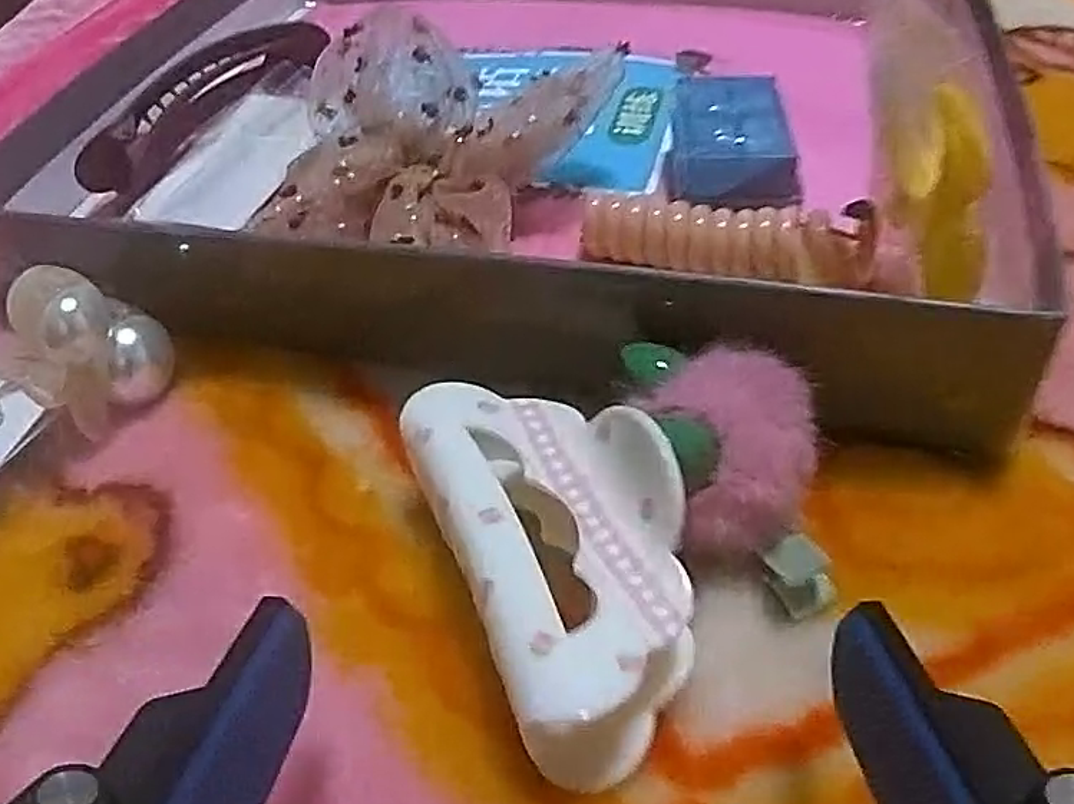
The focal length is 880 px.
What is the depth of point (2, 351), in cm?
22.2
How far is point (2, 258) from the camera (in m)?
0.221
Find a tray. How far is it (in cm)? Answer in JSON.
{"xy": [909, 371], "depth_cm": 16.4}
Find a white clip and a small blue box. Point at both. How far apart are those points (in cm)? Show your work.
White clip: at (544, 500), depth ≈ 14.7 cm
Small blue box: at (734, 145), depth ≈ 21.4 cm
Gap in the image plane ≈ 9.3 cm
Depth gap = 21.4 − 14.7 = 6.7 cm
Distance = √(gap in the image plane² + depth gap²) = √(9.3² + 6.7²) = 11.5 cm
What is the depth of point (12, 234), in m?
0.210
